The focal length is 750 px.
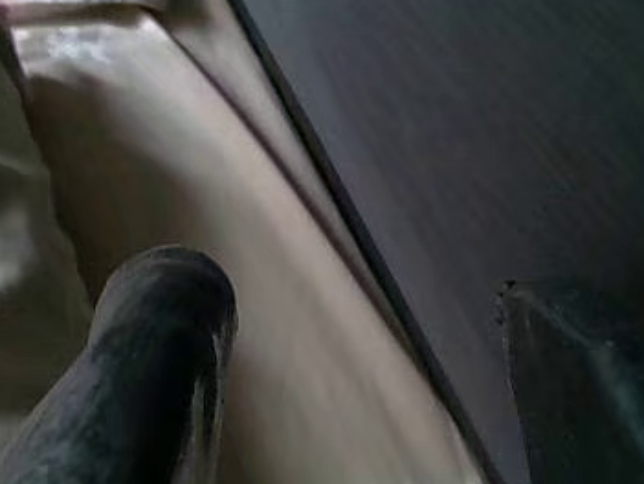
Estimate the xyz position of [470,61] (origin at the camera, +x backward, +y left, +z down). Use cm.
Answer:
(-21.8, -4.4, -5.4)

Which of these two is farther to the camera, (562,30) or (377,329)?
(377,329)

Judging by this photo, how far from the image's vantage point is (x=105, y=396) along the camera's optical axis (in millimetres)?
63

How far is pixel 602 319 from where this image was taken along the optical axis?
79 mm

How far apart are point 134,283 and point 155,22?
1.665 feet

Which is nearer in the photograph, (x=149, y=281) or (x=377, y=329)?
(x=149, y=281)

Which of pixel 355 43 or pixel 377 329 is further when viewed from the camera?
pixel 377 329

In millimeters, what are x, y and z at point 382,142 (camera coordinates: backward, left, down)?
(-315, -26, -43)

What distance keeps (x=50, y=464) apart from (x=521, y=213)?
179 millimetres

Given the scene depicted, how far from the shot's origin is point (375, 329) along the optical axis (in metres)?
0.394

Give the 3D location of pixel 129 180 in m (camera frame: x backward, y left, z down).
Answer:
(-0.451, 0.117, -0.037)

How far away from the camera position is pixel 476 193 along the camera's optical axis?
0.239 metres

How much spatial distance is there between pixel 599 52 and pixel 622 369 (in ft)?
0.370

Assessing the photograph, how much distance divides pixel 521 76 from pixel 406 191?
0.114 metres

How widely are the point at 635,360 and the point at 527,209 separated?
0.481 ft

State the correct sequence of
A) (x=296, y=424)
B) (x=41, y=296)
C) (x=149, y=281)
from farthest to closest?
1. (x=296, y=424)
2. (x=41, y=296)
3. (x=149, y=281)

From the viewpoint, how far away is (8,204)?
317 millimetres

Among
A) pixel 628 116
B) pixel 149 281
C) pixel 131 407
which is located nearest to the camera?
pixel 131 407

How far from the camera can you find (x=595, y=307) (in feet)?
0.273

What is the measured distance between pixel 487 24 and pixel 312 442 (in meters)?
0.223

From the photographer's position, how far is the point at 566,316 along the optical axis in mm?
83

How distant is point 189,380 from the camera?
0.068 meters

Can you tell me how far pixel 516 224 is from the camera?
221mm
